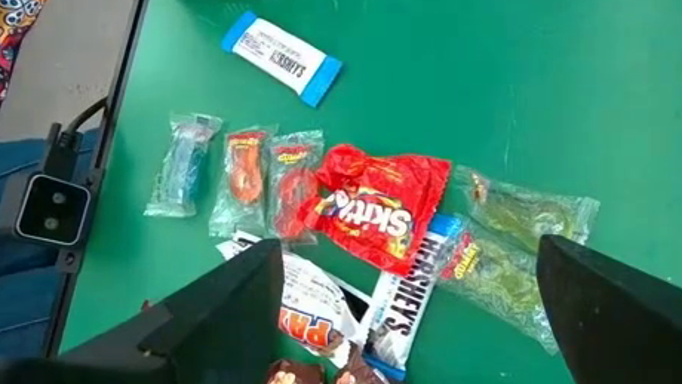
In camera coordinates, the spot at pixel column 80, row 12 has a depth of 1.89 meters.
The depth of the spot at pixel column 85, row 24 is 1.86 meters.
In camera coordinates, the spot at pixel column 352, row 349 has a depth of 0.24 meters.
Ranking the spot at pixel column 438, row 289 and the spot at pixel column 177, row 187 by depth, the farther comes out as the spot at pixel column 177, row 187.
